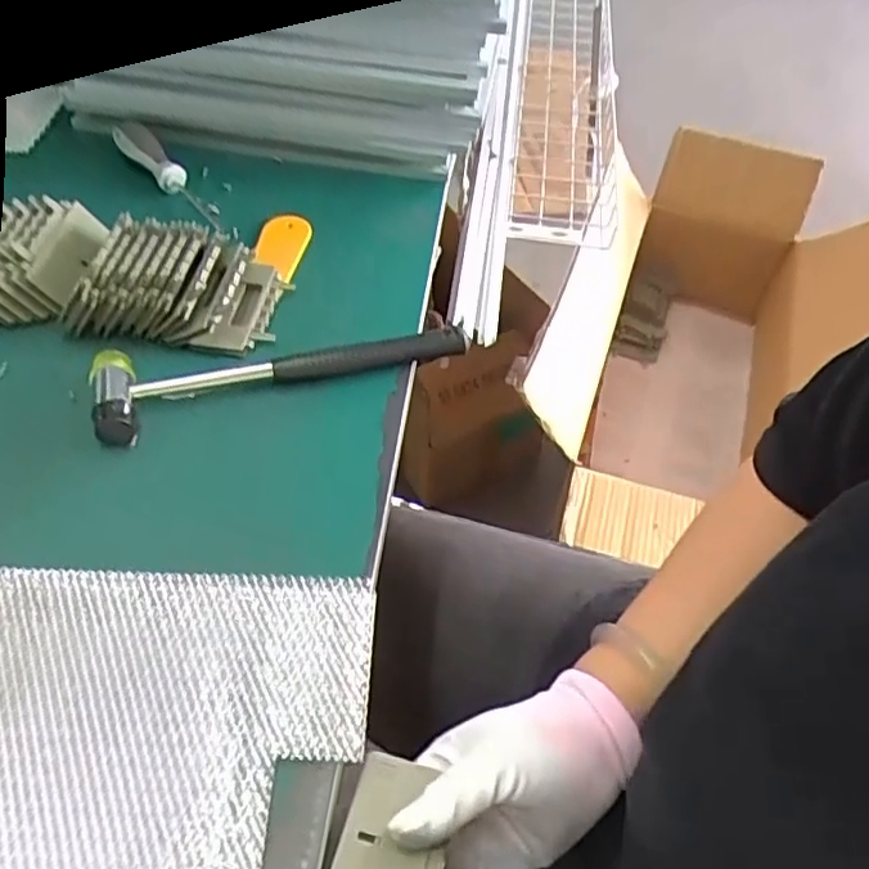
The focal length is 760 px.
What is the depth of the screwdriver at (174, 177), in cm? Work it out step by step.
Opposite edges: (112, 127), (223, 231)
Actual size parallel to the image plane: about 12.5 cm
Size in pixels = sqrt((223 - 112)^2 + (231 - 127)^2) = 152 px
Depth = focal length * actual size / size in pixels = 760 * 12.5 / 152 = 62.5 cm
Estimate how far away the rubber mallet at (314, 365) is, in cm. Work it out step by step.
Opposite edges: (89, 377), (466, 351)
Actual size parallel to the image plane: about 25.1 cm
Size in pixels = sqrt((466 - 89)^2 + (377 - 351)^2) = 378 px
Depth = focal length * actual size / size in pixels = 760 * 25.1 / 378 = 50.5 cm
